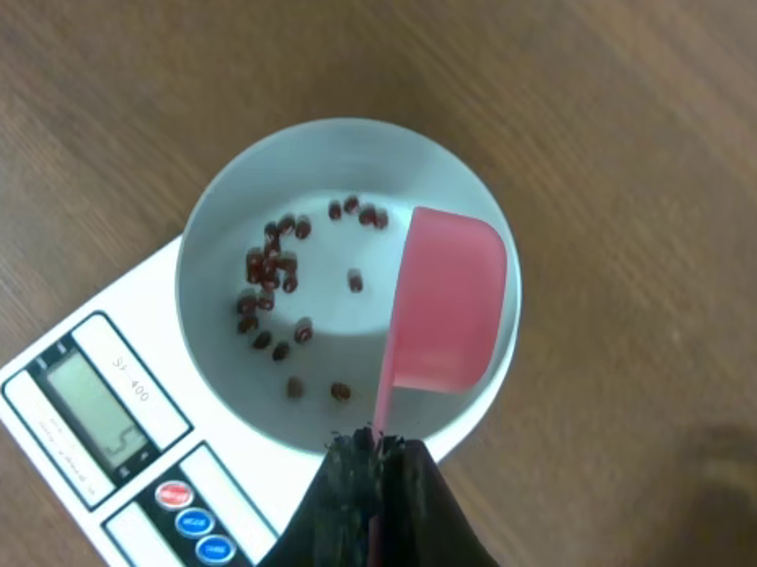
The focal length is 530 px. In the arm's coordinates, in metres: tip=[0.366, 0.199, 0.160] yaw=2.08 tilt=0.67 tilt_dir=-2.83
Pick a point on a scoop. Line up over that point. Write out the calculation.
Scoop: pixel (442, 336)
Going straight down, the gripper lands at: (345, 429)
Offset right in the image ~ 0.013 m
Offset up in the image ~ 0.025 m
Image right, in the arm's axes = (cos(yaw), sin(yaw)) = (cos(2.08), sin(2.08)) = (-0.487, 0.873)
Image up, in the arm's axes = (-sin(yaw), cos(yaw)) = (-0.873, -0.487)
Move = offset right * image right + offset up * image up = 0.013 * (-0.487, 0.873) + 0.025 * (-0.873, -0.487) = (-0.028, -0.001) m
Target = tip + move = (0.366, 0.199) + (-0.028, -0.001) = (0.338, 0.198) m
Length of the move = sqrt((-0.028)**2 + (-0.001)**2) = 0.028 m
Lined up to begin with (within 0.02 m)? 0.028 >= 0.02, so no
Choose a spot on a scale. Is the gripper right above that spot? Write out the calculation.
Scale: pixel (177, 484)
Going straight down, the gripper lands at: (345, 429)
Offset right in the image ~ -0.069 m
Offset up in the image ~ -0.025 m
Image right, in the arm's axes = (cos(yaw), sin(yaw)) = (cos(2.08), sin(2.08)) = (-0.487, 0.873)
Image up, in the arm's axes = (-sin(yaw), cos(yaw)) = (-0.873, -0.487)
Move = offset right * image right + offset up * image up = -0.069 * (-0.487, 0.873) + (-0.025) * (-0.873, -0.487) = (0.055, -0.048) m
Target = tip + move = (0.366, 0.199) + (0.055, -0.048) = (0.421, 0.151) m
Length of the move = sqrt(0.055**2 + (-0.048)**2) = 0.073 m
Lined up (within 0.02 m)? 0.073 >= 0.02, so no
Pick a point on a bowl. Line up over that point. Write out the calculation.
Bowl: pixel (325, 160)
Going straight down, the gripper lands at: (345, 429)
Offset right in the image ~ -0.012 m
Offset up in the image ~ 0.104 m
Image right, in the arm's axes = (cos(yaw), sin(yaw)) = (cos(2.08), sin(2.08)) = (-0.487, 0.873)
Image up, in the arm's axes = (-sin(yaw), cos(yaw)) = (-0.873, -0.487)
Move = offset right * image right + offset up * image up = -0.012 * (-0.487, 0.873) + 0.104 * (-0.873, -0.487) = (-0.085, -0.061) m
Target = tip + move = (0.366, 0.199) + (-0.085, -0.061) = (0.281, 0.138) m
Length of the move = sqrt((-0.085)**2 + (-0.061)**2) = 0.105 m
Lined up to begin with (within 0.02 m)? 0.105 >= 0.02, so no
